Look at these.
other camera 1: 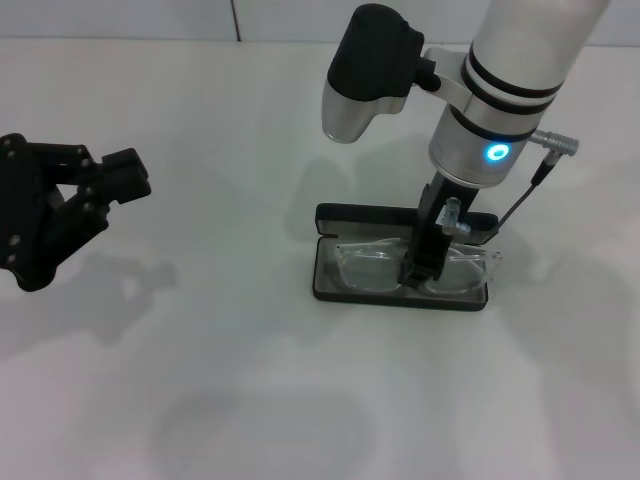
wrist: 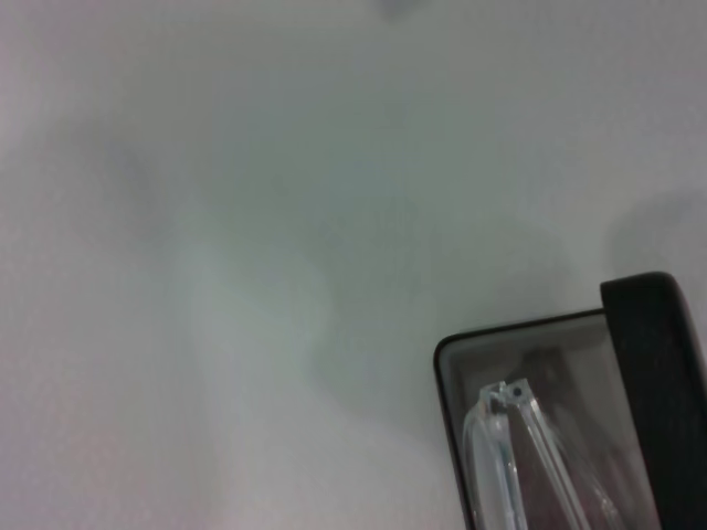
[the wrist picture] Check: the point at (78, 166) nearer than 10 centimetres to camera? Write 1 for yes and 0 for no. 0
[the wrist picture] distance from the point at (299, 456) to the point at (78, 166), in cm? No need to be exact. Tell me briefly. Straight line: 14 centimetres.
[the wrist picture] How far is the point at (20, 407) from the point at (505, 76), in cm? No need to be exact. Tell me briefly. Somewhere around 21 centimetres.
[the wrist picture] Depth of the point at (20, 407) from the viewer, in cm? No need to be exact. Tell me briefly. Close to 24 centimetres.
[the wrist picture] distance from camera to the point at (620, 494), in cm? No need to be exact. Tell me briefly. 21 centimetres, roughly.
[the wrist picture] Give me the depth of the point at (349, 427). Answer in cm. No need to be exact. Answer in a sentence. Its depth is about 23 centimetres.
